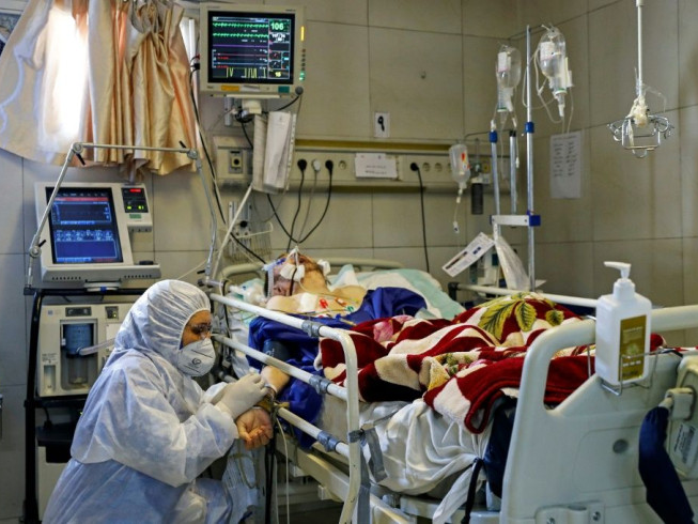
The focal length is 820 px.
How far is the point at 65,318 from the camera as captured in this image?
3.38 meters

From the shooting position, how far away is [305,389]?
8.36 feet

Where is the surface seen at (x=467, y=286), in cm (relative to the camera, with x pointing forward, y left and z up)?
(394, -57, -12)

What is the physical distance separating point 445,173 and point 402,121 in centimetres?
37

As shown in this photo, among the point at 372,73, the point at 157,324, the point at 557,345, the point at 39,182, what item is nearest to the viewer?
the point at 557,345

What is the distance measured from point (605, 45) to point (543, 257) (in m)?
1.20

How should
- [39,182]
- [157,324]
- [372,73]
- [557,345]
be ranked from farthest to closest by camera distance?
[372,73], [39,182], [157,324], [557,345]

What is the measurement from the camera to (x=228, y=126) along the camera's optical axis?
410cm

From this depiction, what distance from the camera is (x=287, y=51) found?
3.87 m

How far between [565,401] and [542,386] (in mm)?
73

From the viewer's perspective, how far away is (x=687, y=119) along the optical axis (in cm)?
366

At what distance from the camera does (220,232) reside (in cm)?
408

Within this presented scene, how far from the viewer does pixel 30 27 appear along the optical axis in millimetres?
3665

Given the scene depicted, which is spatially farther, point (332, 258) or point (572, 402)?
point (332, 258)

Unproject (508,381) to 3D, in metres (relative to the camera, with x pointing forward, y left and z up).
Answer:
(1.76, -0.34, -0.25)

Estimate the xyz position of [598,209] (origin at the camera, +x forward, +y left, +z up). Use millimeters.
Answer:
(4222, -1279, 272)

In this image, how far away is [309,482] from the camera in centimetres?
323

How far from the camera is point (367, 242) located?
441cm

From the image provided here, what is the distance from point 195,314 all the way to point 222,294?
84 centimetres

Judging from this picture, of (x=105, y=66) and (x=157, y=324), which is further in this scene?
(x=105, y=66)

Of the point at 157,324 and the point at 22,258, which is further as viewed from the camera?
the point at 22,258

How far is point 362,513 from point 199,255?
2238mm

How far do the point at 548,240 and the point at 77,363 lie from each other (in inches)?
102
